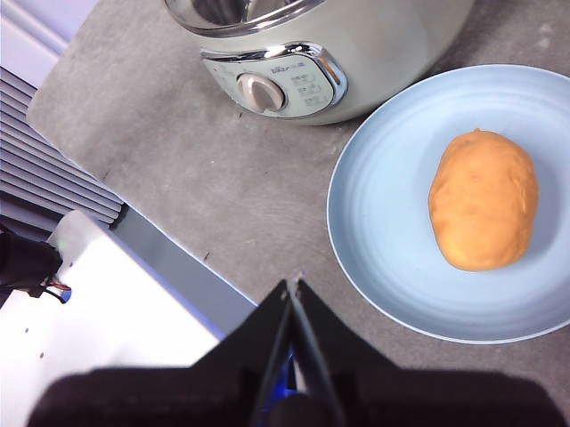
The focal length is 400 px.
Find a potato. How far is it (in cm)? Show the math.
Position in the image: (484, 193)
Opposite edges: (469, 269), (496, 133)
Size in pixels = √((496 − 469)² + (269 − 133)²) = 139 px
True size ≈ 8.6 cm
Depth = focal length × true size / size in pixels = 400 × 8.6 / 139 = 24.7 cm
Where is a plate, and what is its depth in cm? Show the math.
Position in the image: (386, 251)
Opposite edges: (448, 72), (448, 339)
Size in pixels = 339 − 72 = 267 px
True size ≈ 19.7 cm
Depth = focal length × true size / size in pixels = 400 × 19.7 / 267 = 29.5 cm
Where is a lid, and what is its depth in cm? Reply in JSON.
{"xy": [210, 18], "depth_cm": 32.6}
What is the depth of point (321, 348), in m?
0.09
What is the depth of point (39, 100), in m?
0.69
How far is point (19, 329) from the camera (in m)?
0.48
